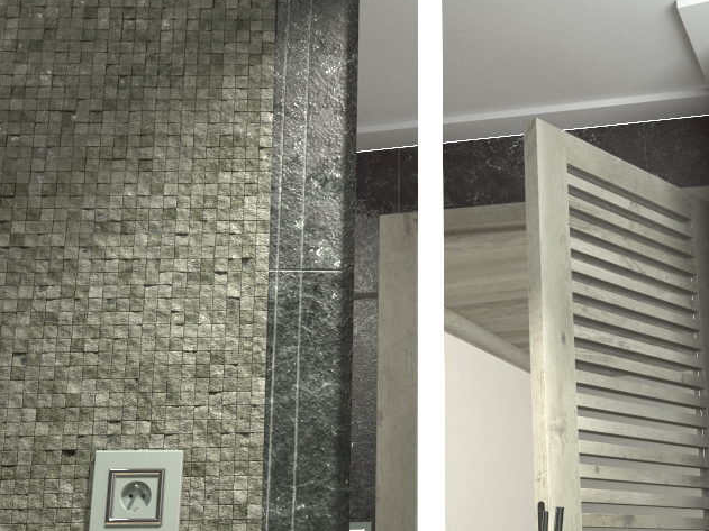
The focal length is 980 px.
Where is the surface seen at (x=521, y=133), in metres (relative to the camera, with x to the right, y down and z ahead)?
(0.26, -0.21, 1.52)

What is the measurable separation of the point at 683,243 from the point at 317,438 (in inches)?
24.7

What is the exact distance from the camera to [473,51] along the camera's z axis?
1.56 m

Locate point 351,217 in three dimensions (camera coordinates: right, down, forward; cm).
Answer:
(0, -8, 154)

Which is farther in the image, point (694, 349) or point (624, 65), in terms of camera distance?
point (624, 65)

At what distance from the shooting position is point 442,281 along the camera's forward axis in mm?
1458

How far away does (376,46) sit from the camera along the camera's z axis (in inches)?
62.0

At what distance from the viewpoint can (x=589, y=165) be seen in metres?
1.50

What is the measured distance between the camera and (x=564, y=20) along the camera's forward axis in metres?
1.57

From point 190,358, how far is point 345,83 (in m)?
0.50

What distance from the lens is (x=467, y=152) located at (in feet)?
4.97

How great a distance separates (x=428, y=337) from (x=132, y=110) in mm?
600

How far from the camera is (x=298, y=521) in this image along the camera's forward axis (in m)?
1.41

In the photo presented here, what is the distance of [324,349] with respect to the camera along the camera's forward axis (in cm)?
148

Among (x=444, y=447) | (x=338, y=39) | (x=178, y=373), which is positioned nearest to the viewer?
(x=444, y=447)

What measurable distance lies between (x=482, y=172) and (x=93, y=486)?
730mm

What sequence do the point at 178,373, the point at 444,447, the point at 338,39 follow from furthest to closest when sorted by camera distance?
the point at 338,39 → the point at 178,373 → the point at 444,447

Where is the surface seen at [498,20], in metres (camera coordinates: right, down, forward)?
(0.23, -0.40, 1.58)

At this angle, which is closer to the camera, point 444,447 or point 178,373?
point 444,447

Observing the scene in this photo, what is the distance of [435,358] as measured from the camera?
4.67ft

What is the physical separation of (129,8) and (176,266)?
452mm

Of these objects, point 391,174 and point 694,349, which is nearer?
point 694,349

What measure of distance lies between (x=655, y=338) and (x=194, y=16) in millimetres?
901
